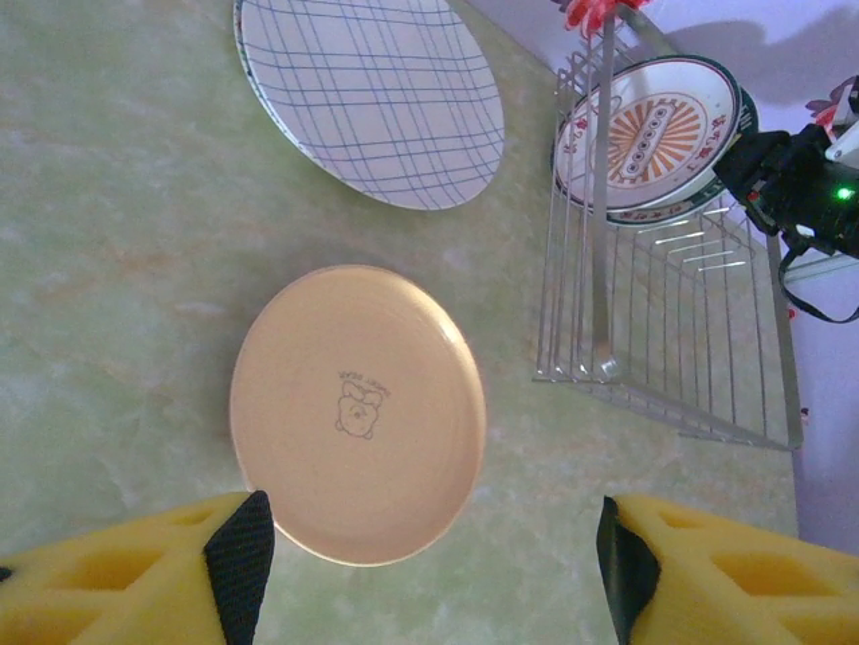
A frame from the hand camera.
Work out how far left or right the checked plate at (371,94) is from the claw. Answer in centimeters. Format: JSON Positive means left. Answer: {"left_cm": 5.9}
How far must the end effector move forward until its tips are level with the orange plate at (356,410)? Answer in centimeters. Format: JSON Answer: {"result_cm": 23.3}
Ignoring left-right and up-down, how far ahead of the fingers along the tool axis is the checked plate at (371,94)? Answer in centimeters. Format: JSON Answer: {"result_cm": 41.2}
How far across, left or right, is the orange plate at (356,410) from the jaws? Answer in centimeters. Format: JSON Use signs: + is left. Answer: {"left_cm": 5.9}
